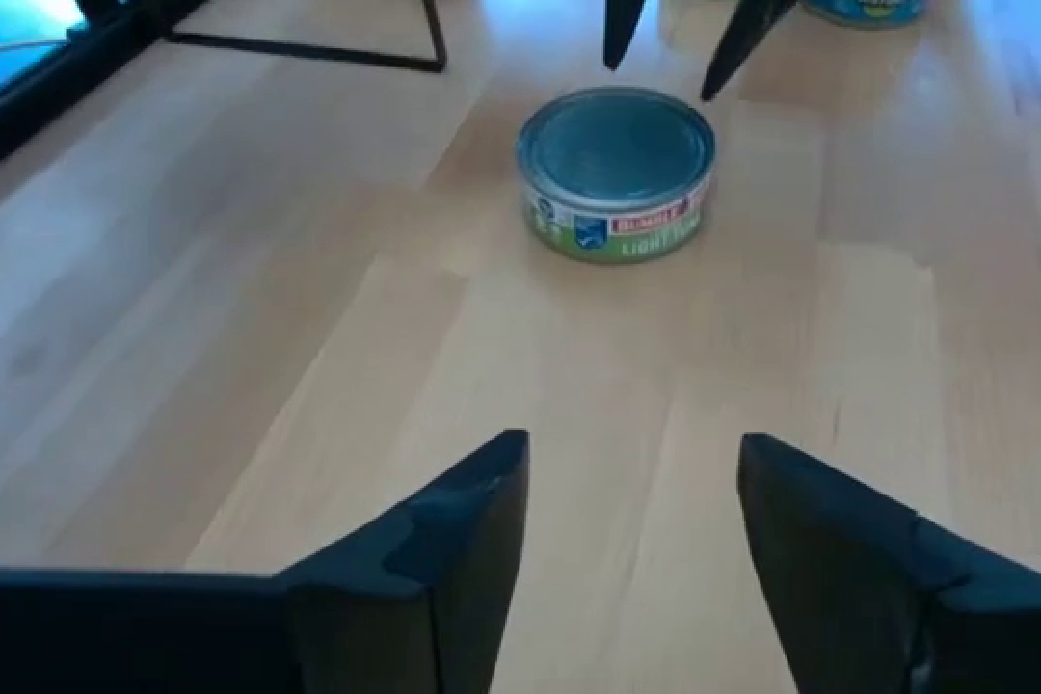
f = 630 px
Question: How broad is the tuna can at x=617, y=143?
Answer: 7.6 cm

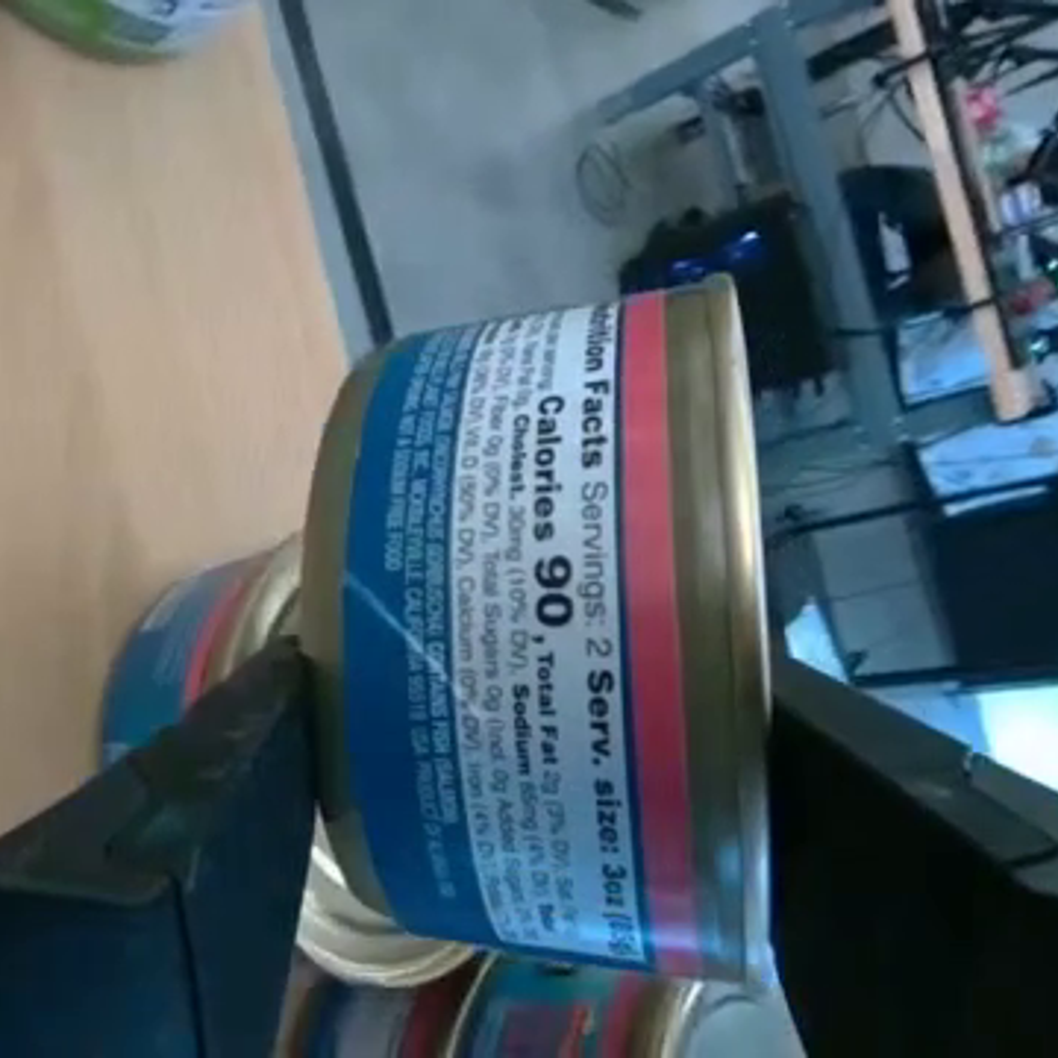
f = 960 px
Question: How broad is the can at x=536, y=615?
Answer: 4.2 cm

